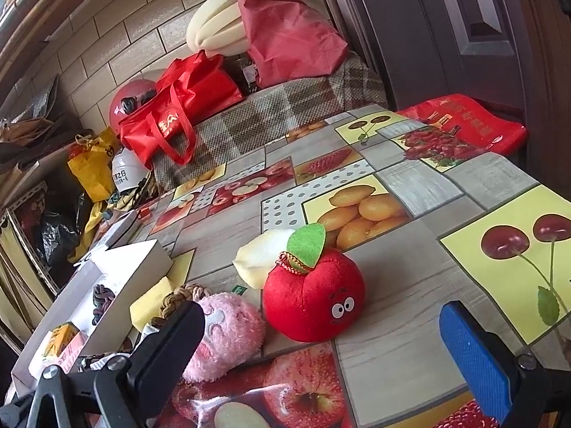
- If the yellow sponge near (144, 308) were pushed directly away from the centre of the photo, which way would it move in the image, left or right?
= left
- In a mirror-image copy of this picture, where would the pink plush toy near (232, 338) be relative to the yellow sponge near (144, 308): left or right?
= left
- In a depth image where larger numbers mean farther from the camera, which would have the larger value, the yellow sponge near (144, 308) or the red toy near (308, 303)?
= the yellow sponge
